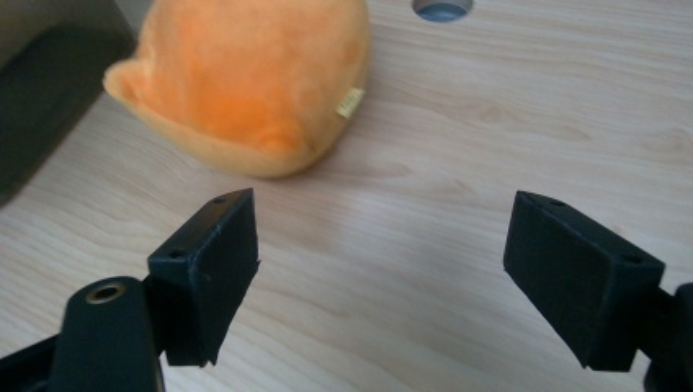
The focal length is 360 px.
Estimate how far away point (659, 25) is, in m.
0.251
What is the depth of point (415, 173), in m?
0.221
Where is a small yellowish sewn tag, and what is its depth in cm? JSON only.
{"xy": [355, 95], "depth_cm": 19.7}
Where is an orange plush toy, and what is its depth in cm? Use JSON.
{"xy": [241, 79], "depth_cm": 17.3}
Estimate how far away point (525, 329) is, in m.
0.172
